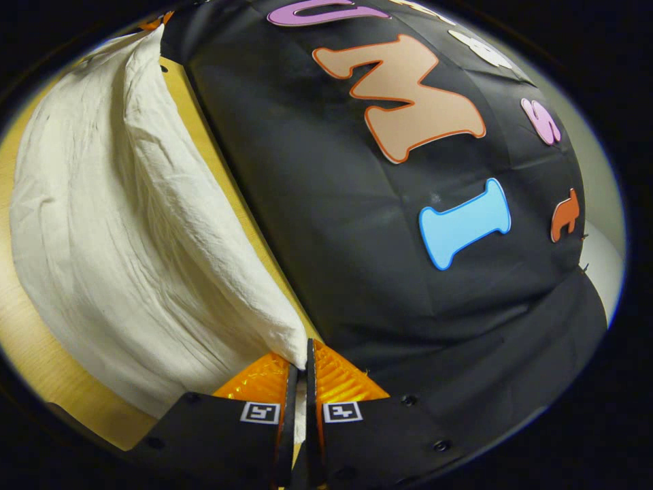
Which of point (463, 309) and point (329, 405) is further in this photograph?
point (463, 309)

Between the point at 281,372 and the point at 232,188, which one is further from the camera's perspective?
the point at 232,188

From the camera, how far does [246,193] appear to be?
48.8 cm

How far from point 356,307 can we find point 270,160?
449 mm

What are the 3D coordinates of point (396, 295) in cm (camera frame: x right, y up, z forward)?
(16.8, -13.4, 48.7)

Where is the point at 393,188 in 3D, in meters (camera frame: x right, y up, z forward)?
(0.140, 0.130, 0.420)

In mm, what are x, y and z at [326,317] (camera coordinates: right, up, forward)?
(4, -218, 550)

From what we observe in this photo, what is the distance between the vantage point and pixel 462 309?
0.512 meters

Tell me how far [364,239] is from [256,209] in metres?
0.261

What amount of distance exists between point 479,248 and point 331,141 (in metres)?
0.453

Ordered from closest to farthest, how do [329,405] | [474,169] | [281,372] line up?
1. [329,405]
2. [281,372]
3. [474,169]

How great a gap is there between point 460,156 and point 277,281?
0.541 metres

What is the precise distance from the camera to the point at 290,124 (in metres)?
0.429

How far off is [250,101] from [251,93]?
0.98 inches

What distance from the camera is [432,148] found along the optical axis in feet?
1.259

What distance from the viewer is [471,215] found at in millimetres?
421

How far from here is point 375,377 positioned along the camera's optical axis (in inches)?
22.69

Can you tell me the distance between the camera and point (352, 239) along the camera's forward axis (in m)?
0.460

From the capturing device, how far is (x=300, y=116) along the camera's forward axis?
1.373 ft

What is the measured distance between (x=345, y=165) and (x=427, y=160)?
0.588ft

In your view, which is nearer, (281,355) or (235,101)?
(281,355)

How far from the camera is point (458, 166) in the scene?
39.3cm

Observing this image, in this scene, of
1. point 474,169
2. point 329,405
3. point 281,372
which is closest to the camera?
point 329,405
